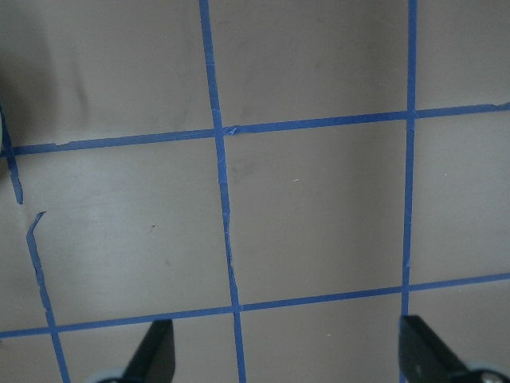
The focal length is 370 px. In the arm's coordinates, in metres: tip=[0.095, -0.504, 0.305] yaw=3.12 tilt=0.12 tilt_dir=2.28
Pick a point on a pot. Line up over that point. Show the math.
Pot: pixel (1, 137)
Where the gripper would land: (247, 191)
Error right in the image ≈ -0.281 m
Error up in the image ≈ 0.074 m
Image right, in the arm's axes = (cos(yaw), sin(yaw)) = (cos(3.12), sin(3.12)) = (-1.000, 0.022)
Image up, in the arm's axes = (-sin(yaw), cos(yaw)) = (-0.022, -1.000)
Move = error right · image right + error up · image up = -0.281 · (-1.000, 0.022) + 0.074 · (-0.022, -1.000) = (0.279, -0.080) m
Goal = tip + move = (0.095, -0.504) + (0.279, -0.080) = (0.374, -0.584) m
Length of the move = √(0.279² + (-0.080)²) = 0.290 m
Lined up before the move (within 0.02 m)? 0.290 ≥ 0.02, so no
